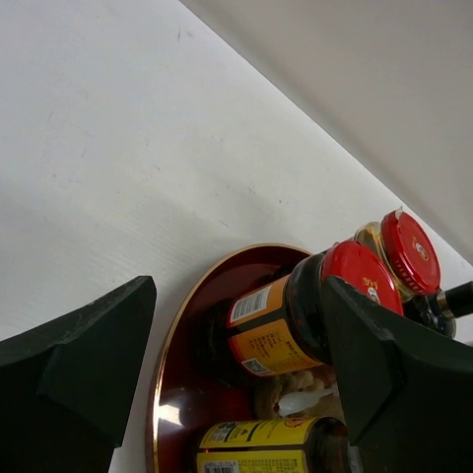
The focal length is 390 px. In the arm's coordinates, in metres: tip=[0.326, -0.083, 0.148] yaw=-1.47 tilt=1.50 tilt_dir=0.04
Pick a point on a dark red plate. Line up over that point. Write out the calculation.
Dark red plate: at (187, 401)
Spot straight below the gripper: (93, 361)
Gap right in the picture ≈ 0.064 m
Gap up in the picture ≈ -0.015 m
Picture right, in the arm's axes = (cos(yaw), sin(yaw)) = (cos(-1.47), sin(-1.47)) = (0.101, -0.995)
Picture up, in the arm's axes = (-sin(yaw), cos(yaw)) = (0.995, 0.101)
Move = gap right · picture right + gap up · picture up = 0.064 · (0.101, -0.995) + (-0.015) · (0.995, 0.101) = (-0.008, -0.065) m
Target = tip + move = (0.326, -0.083) + (-0.008, -0.065) = (0.318, -0.148) m
Distance to move = √((-0.008)² + (-0.065)²) = 0.065 m
Lined up already (within 0.02 m)? 0.065 ≥ 0.02, so no
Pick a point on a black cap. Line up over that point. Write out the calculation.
Black cap: at (465, 300)
Spot straight below the gripper: (93, 361)
Gap right in the picture ≈ 0.230 m
Gap up in the picture ≈ 0.063 m
Picture right, in the arm's axes = (cos(yaw), sin(yaw)) = (cos(-1.47), sin(-1.47)) = (0.101, -0.995)
Picture up, in the arm's axes = (-sin(yaw), cos(yaw)) = (0.995, 0.101)
Move = gap right · picture right + gap up · picture up = 0.230 · (0.101, -0.995) + 0.063 · (0.995, 0.101) = (0.086, -0.222) m
Target = tip + move = (0.326, -0.083) + (0.086, -0.222) = (0.412, -0.305) m
Distance to move = √(0.086² + (-0.222)²) = 0.238 m
Lined up already (within 0.02 m)? 0.238 ≥ 0.02, so no
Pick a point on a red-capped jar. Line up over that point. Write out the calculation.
Red-capped jar: at (397, 240)
Spot straight below the gripper: (93, 361)
Gap right in the picture ≈ 0.134 m
Gap up in the picture ≈ 0.077 m
Picture right, in the arm's axes = (cos(yaw), sin(yaw)) = (cos(-1.47), sin(-1.47)) = (0.101, -0.995)
Picture up, in the arm's axes = (-sin(yaw), cos(yaw)) = (0.995, 0.101)
Move = gap right · picture right + gap up · picture up = 0.134 · (0.101, -0.995) + 0.077 · (0.995, 0.101) = (0.090, -0.126) m
Target = tip + move = (0.326, -0.083) + (0.090, -0.126) = (0.416, -0.209) m
Distance to move = √(0.090² + (-0.126)²) = 0.155 m
Lined up already (within 0.02 m)? 0.155 ≥ 0.02, so no
